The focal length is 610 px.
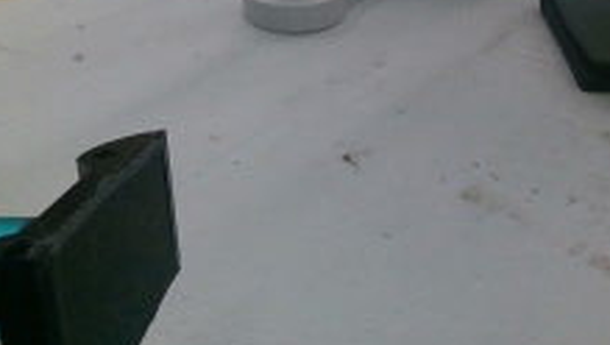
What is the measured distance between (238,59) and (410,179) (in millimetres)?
120

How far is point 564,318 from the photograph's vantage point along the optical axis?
0.185 m

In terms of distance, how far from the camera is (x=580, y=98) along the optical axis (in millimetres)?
276

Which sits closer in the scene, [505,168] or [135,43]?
[505,168]

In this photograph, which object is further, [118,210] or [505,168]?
[505,168]

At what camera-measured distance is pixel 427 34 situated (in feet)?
1.067

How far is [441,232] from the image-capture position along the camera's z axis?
0.705ft

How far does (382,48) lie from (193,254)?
160 millimetres

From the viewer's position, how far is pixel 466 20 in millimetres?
338

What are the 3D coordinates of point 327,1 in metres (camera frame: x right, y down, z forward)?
(0.013, -0.094, 0.329)

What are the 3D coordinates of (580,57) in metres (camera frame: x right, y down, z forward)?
(0.134, -0.056, 0.282)

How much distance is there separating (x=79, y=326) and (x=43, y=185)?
0.597ft

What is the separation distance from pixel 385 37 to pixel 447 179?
0.117m

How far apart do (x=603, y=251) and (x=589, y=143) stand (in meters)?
0.063

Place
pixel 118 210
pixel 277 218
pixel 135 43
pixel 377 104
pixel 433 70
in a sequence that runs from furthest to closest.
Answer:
pixel 135 43
pixel 433 70
pixel 377 104
pixel 277 218
pixel 118 210

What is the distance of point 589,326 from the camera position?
0.599 ft

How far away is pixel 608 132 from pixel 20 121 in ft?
0.847

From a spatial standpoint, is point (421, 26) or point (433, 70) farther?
point (421, 26)

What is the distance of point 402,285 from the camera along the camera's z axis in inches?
7.78

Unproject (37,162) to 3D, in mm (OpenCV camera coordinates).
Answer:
(-106, -4, 251)

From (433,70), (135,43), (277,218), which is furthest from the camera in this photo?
(135,43)

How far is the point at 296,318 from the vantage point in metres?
0.189

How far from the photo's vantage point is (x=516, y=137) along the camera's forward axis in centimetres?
25.5
